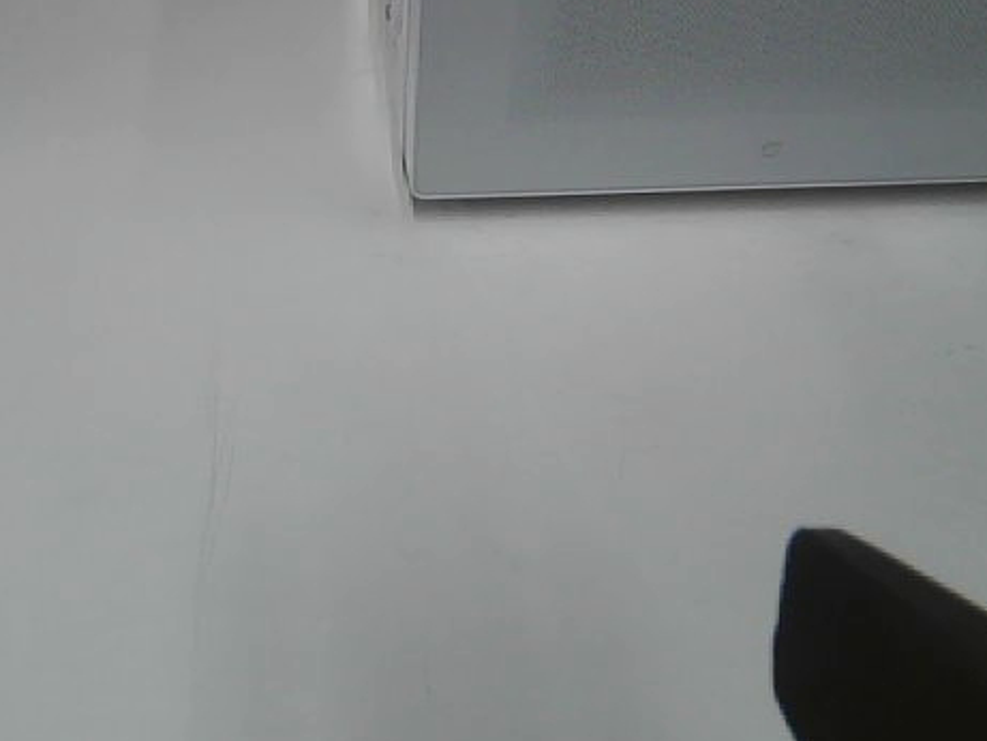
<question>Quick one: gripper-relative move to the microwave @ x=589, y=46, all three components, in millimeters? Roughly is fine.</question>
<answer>right 109, then up 37, then forward 401</answer>
